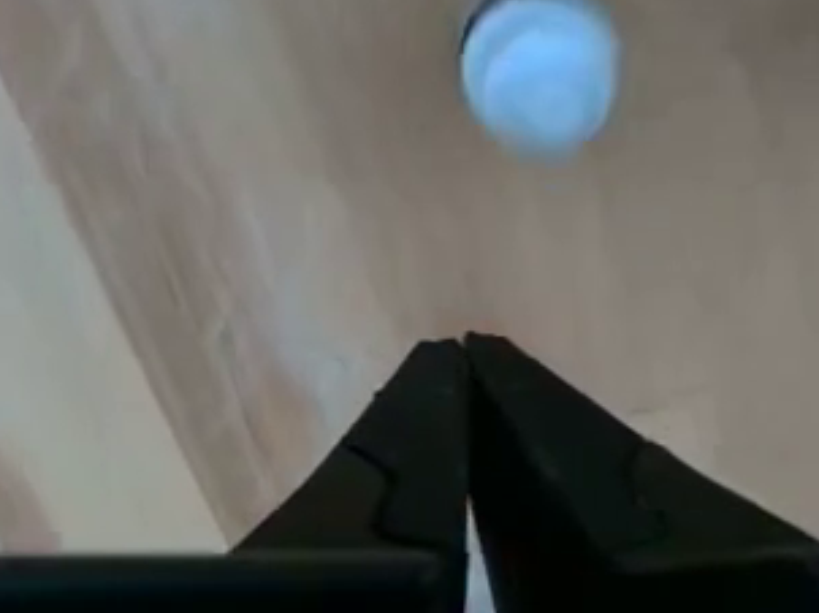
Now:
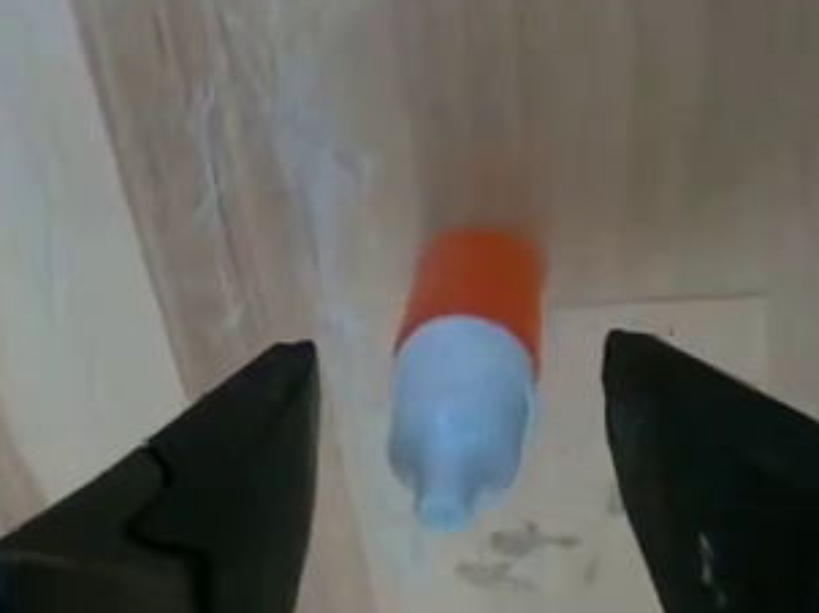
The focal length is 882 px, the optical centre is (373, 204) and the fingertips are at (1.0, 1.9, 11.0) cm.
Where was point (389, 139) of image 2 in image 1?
[371, 337]
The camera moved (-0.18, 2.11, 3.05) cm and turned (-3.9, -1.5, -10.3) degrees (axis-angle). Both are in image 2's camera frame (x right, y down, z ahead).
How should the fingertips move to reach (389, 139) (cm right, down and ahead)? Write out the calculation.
Match in image 1: (371, 337)
Lens distortion: small
Without the rotation = (371, 337) rotated by (3.9, 1.5, 10.3) degrees = (376, 276)
Disparity in y = 276 - 139 = 137 px
Pixels from centre = 276 - 204 = 72 px
Depth = (focal length × move down - pixels from centre × move ahead) / disparity = (882 × 2.11 - 72 × 3.05) / 137 = (1861.02 - 219.6) / 137 = 1641.42 / 137 = 12.0 cm
Right of the camera = (x - centre x) × depth / focal length = (389 - 373) × 12.0 / 882 = 0.2 cm
Down from the camera = (y - centre y) × depth / focal length = (139 - 204) × 12.0 / 882 = -0.9 cm
Offset = (right, down, depth) - fingertips = (0.2, -0.9, 12.0) - (1.0, 1.9, 11.0) = (-0.8, -2.8, 1.0) cm
Would the fingertips close on that exact spot? no
